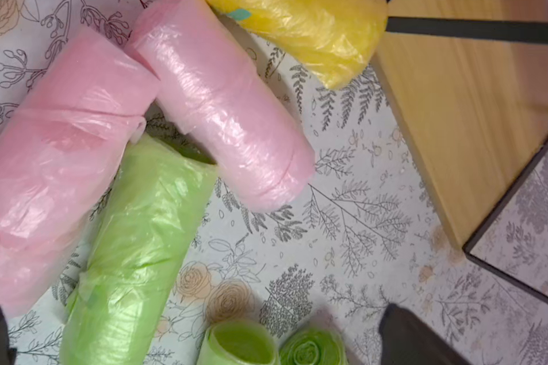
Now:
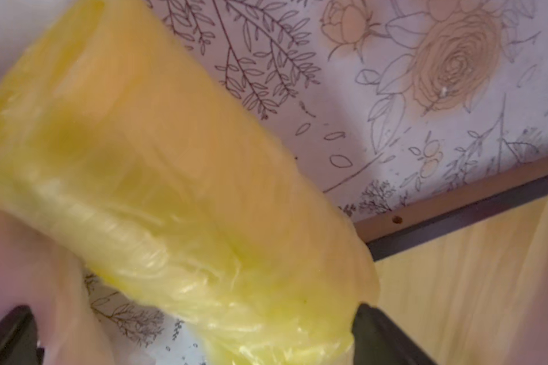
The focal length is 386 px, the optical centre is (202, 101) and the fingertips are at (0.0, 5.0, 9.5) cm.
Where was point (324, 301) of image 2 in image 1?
[367, 11]
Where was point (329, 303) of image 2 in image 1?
[370, 12]
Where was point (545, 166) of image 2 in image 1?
out of view
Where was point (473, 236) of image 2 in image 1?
out of view
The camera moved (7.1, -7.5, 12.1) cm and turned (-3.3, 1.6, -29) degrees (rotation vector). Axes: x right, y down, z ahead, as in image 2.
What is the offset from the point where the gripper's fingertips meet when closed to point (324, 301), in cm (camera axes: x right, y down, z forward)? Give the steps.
Match in image 1: (367, 11)
Lens distortion: small, but non-square pixels can throw off triangulation
Estimated depth ≈ 11.6 cm
Right of the camera ≈ 3.7 cm
Down from the camera ≈ 5.6 cm
Offset = (right, down, depth) − fingertips = (3.7, 5.6, 11.6) − (0.0, 5.0, 9.5) = (3.7, 0.6, 2.1) cm
Would the fingertips close on that exact spot? no
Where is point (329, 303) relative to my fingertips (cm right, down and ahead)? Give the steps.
Match in image 1: (370, 12)
Lens distortion: small, but non-square pixels can throw off triangulation
Estimated depth ≈ 11.7 cm
Right of the camera ≈ 3.9 cm
Down from the camera ≈ 5.7 cm
Offset = (right, down, depth) − fingertips = (3.9, 5.7, 11.7) − (0.0, 5.0, 9.5) = (3.9, 0.7, 2.2) cm
Would the fingertips close on that exact spot? no
